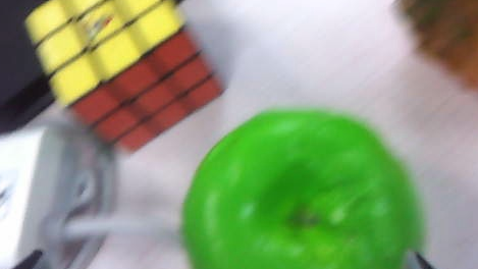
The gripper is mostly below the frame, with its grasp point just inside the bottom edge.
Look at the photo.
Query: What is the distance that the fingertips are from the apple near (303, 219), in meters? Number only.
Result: 0.042
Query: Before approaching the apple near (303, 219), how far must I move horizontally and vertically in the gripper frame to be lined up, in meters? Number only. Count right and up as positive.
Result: 0.019, -0.021
